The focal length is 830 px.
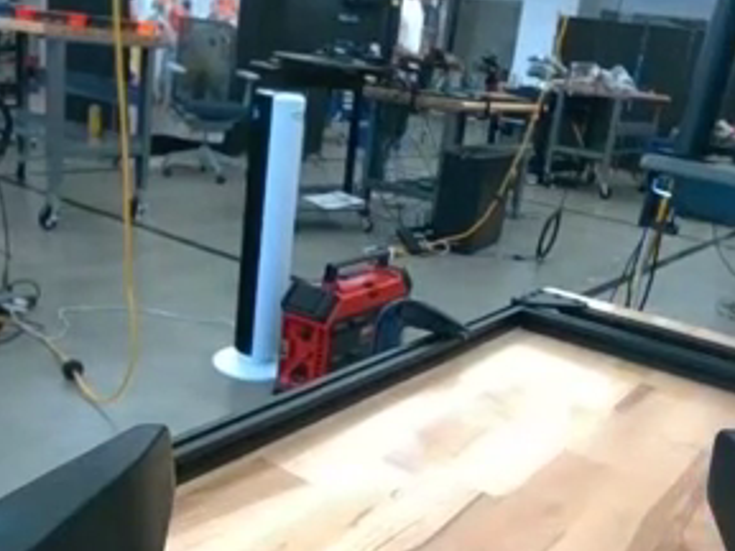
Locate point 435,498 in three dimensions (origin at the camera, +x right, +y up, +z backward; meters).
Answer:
(0.040, -0.133, -0.486)

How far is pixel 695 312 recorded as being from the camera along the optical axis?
3.43m

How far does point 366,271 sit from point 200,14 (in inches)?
113.94

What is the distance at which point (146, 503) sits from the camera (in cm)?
9.4

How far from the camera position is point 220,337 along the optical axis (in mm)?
2925

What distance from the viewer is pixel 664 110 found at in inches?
202.45

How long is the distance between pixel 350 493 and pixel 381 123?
4.22 metres

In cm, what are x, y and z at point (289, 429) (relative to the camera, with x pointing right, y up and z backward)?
(-5.2, -10.3, -54.7)

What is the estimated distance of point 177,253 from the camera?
3.83 m

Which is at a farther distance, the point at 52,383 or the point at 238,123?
the point at 238,123

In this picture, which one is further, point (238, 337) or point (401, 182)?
point (401, 182)

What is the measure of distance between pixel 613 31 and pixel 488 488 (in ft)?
16.75

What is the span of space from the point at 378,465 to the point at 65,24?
3.38 meters

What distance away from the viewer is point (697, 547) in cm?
47.0

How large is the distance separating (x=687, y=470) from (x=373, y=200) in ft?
14.49

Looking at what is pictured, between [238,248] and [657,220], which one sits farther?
[238,248]

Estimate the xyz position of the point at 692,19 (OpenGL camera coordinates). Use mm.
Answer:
(2013, 1581, -5177)

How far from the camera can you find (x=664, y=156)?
124.7 centimetres

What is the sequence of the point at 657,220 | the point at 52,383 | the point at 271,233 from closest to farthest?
the point at 657,220 < the point at 52,383 < the point at 271,233

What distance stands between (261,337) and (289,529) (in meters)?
2.31

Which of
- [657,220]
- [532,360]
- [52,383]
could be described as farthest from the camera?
[52,383]

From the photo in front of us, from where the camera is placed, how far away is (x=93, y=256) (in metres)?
3.63

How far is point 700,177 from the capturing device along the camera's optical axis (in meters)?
1.18
